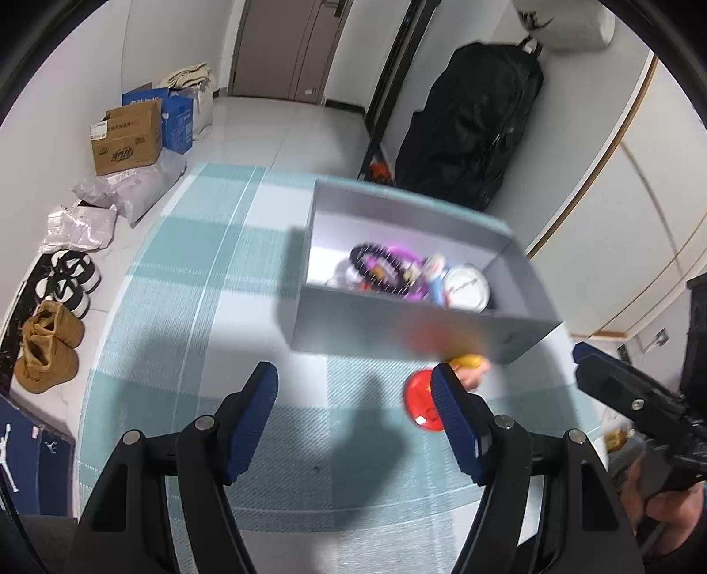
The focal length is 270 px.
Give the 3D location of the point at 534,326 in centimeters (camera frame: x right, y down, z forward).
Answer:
(12.2, 1.7, 15.3)

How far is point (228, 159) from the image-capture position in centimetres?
102.5

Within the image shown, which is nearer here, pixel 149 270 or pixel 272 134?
pixel 149 270

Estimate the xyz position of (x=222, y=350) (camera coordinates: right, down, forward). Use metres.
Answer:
(-0.077, 0.029, 0.145)

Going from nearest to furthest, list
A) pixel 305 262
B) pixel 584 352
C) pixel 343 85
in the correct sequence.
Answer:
pixel 305 262
pixel 584 352
pixel 343 85

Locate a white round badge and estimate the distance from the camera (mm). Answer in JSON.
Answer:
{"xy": [466, 287], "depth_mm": 204}

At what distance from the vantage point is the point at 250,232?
210 mm

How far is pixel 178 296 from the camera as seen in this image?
0.509 ft

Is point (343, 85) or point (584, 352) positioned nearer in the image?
point (584, 352)

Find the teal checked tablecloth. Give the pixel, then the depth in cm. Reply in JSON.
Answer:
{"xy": [176, 273], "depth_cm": 16.4}

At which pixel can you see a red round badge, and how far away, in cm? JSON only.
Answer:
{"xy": [417, 397], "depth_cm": 15.5}

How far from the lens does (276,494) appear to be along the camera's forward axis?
0.106 metres

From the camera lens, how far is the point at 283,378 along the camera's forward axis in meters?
0.148

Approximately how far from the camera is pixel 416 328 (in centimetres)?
14.4

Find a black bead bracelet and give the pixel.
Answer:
(375,273)

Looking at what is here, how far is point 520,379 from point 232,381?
8.56 inches

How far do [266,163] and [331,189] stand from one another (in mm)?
1112

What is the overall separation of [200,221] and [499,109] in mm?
465

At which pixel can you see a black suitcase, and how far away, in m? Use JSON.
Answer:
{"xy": [468, 123], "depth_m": 0.368}

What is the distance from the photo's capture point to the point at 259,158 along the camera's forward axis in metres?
1.085

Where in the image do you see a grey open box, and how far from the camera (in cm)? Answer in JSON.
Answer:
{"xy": [397, 324], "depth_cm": 13.9}

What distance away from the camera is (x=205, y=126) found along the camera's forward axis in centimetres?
112.1

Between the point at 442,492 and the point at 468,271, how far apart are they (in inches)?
6.52
